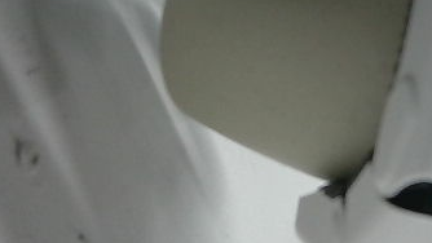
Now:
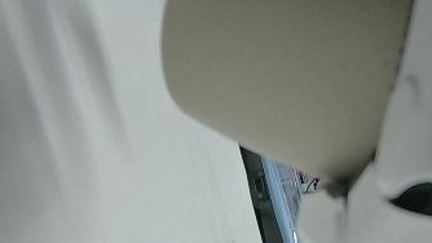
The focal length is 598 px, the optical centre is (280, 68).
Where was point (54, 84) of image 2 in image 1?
hidden
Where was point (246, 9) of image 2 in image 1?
moved
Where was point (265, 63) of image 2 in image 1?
moved
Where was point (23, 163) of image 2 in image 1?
[169, 117]
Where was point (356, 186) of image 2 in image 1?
on the gripper
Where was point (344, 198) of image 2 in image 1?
on the gripper
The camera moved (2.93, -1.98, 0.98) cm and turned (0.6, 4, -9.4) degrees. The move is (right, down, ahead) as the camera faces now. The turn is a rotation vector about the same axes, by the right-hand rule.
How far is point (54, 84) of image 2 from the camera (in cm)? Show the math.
In image 1: hidden, so can't triangulate
Depth ≈ 23.3 cm
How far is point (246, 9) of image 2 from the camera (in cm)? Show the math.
In image 1: it moved, so can't triangulate
Depth ≈ 11.5 cm
